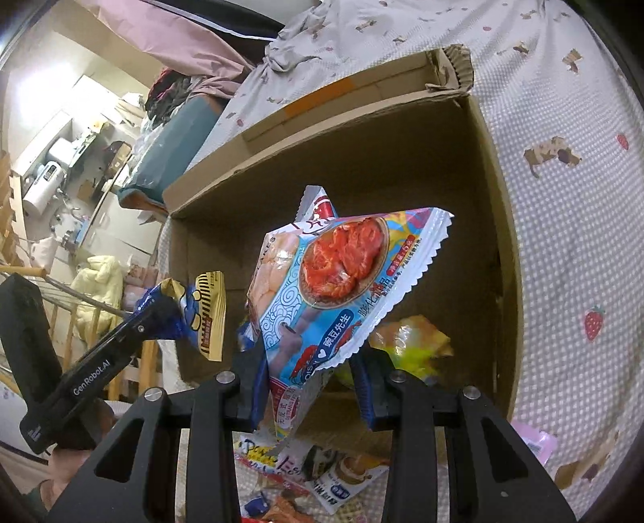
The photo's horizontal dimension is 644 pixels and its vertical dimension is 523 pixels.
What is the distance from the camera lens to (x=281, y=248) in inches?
4.50

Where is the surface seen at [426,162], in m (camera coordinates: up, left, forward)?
(0.075, -0.082, 0.153)

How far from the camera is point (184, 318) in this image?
165 mm

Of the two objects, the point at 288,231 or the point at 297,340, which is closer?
the point at 297,340

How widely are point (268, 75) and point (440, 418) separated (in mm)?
975

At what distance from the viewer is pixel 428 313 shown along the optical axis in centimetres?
17.9

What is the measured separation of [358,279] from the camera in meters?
0.087

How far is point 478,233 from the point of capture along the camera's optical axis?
0.516 ft

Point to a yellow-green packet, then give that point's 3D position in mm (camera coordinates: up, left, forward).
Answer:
(415,346), at (-49, -63, 137)

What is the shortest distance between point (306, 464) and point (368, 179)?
0.248m

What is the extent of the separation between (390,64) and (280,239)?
0.820 ft

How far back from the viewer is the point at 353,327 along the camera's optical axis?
0.277 ft

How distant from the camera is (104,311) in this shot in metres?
1.440

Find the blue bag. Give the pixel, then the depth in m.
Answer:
(201, 314), 0.165 m

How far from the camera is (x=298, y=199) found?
223mm

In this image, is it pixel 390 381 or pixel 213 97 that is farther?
pixel 213 97

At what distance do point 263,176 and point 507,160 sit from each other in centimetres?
15.5

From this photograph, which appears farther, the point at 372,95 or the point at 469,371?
the point at 372,95

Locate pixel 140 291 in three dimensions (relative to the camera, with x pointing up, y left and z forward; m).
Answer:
(-0.214, 1.545, 1.838)
